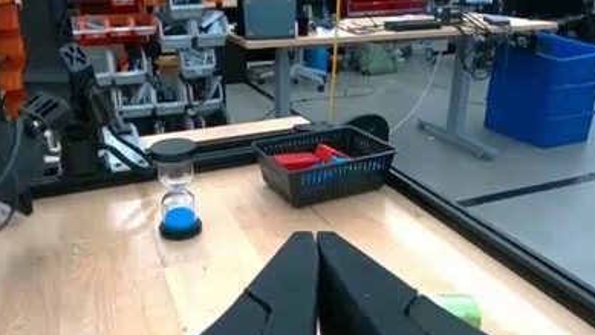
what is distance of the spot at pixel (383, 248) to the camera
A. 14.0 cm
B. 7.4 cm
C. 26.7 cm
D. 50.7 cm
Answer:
D
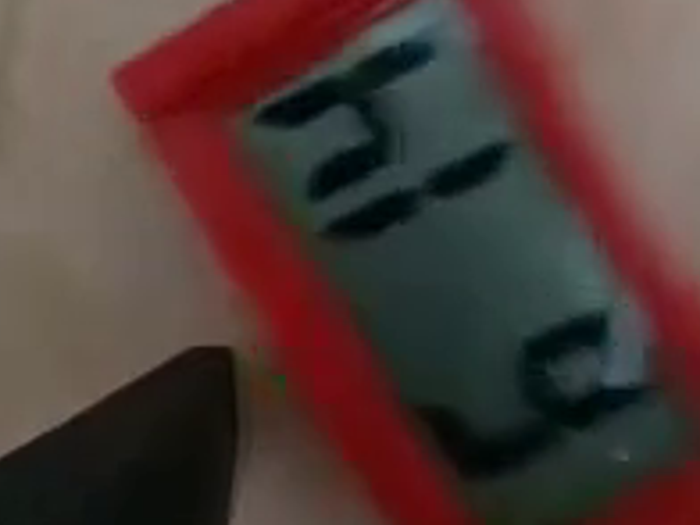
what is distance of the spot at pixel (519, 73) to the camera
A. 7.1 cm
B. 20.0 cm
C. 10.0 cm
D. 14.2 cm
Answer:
C
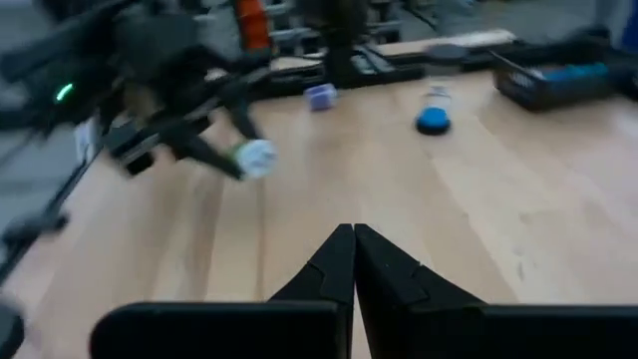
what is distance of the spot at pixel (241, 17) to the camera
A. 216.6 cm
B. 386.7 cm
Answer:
A
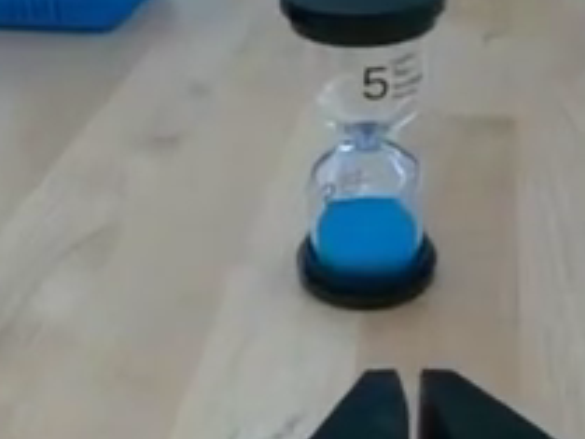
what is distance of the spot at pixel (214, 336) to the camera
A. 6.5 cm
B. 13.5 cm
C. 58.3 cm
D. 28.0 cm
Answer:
D
